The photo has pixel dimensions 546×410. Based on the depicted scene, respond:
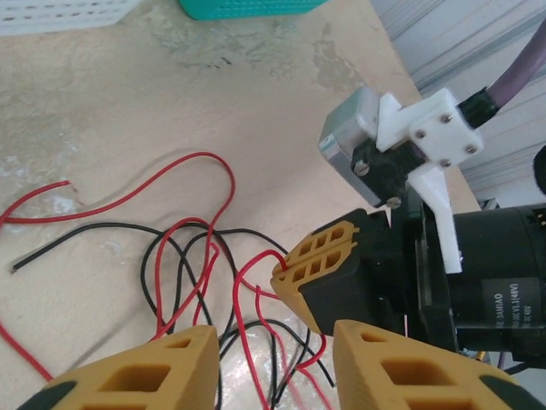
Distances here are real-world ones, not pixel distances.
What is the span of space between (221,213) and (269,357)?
130mm

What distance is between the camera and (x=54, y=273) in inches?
8.88

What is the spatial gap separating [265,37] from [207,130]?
0.527 feet

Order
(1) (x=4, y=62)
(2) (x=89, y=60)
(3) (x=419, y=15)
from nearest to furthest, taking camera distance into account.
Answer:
(1) (x=4, y=62) → (2) (x=89, y=60) → (3) (x=419, y=15)

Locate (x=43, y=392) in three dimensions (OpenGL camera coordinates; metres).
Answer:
(-0.041, -0.033, -0.061)

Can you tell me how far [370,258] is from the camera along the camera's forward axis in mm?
167

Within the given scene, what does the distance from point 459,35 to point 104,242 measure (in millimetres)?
635

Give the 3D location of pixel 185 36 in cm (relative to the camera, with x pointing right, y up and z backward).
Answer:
(-8.5, 16.4, -34.3)

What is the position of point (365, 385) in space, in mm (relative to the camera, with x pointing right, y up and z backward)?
(16, -32, -62)

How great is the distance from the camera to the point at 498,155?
0.63 metres

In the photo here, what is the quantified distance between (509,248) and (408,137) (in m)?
0.07

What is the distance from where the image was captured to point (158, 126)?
11.79 inches

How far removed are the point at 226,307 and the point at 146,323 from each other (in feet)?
0.21

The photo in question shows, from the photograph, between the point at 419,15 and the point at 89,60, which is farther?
the point at 419,15

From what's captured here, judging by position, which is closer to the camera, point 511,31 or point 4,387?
point 4,387

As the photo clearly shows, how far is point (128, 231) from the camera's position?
10.26 inches

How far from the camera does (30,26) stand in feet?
0.79

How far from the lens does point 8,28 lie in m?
0.23

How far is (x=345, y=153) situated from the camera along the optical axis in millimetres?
140

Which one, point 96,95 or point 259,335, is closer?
point 96,95

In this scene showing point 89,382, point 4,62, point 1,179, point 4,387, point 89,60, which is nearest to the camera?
point 89,382

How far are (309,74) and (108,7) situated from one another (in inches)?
9.85

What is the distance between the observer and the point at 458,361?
6.7 cm
